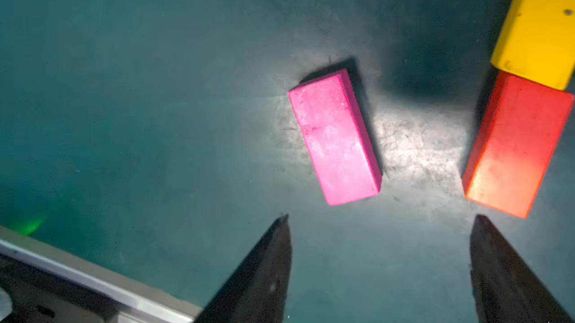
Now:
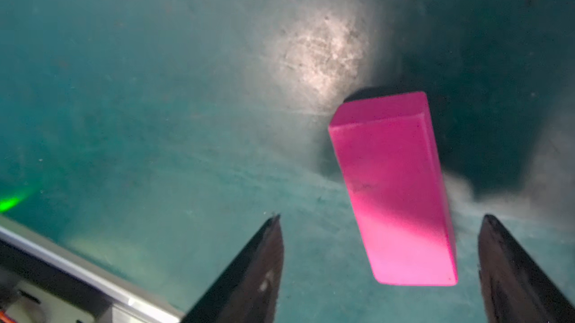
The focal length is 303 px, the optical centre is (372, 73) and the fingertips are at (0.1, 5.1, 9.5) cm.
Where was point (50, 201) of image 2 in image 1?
[80, 208]
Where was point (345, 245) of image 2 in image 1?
[307, 189]
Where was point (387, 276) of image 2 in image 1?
[336, 197]
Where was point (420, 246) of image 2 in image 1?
[354, 168]
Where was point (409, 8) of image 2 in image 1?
[331, 19]
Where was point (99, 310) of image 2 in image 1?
[109, 314]
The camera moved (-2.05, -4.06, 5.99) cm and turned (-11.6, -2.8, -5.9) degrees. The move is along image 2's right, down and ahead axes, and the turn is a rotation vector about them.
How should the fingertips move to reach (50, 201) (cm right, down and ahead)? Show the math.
Same point in image 1: (80, 208)
Lens distortion: small
Corrected for the turn = (80, 208) rotated by (11.6, 2.8, 5.9) degrees = (114, 109)
Parallax in y = 109 - 201 = -92 px
Pixels from centre = 109 - 73 = 36 px
Depth = (focal length * move down - pixels from centre * move ahead) / parallax = (303 * (-4.06) - 36 * 5.99) / (-92) = (-1230.18 - 215.64) / (-92) = -1445.82 / (-92) = 15.7 cm
Right of the camera: about -16.8 cm
Down from the camera: about 6.3 cm
Offset = (right, down, depth) - fingertips = (-16.8, 6.3, 15.7) - (0.1, 5.1, 9.5) = (-16.9, 1.2, 6.2) cm
Between the fingers? no
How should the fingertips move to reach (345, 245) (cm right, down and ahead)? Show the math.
Same point in image 1: (307, 189)
Lens distortion: small
Corrected for the turn = (307, 189) rotated by (11.6, 2.8, 5.9) degrees = (317, 116)
Parallax in y = 116 - 245 = -129 px
Pixels from centre = 116 - 73 = 43 px
Depth = (focal length * move down - pixels from centre * move ahead) / parallax = (303 * (-4.06) - 43 * 5.99) / (-129) = (-1230.18 - 257.57) / (-129) = -1487.75 / (-129) = 11.5 cm
Right of the camera: about -1.1 cm
Down from the camera: about 6.1 cm
Offset = (right, down, depth) - fingertips = (-1.1, 6.1, 11.5) - (0.1, 5.1, 9.5) = (-1.2, 1.0, 2.0) cm
Between the fingers? no
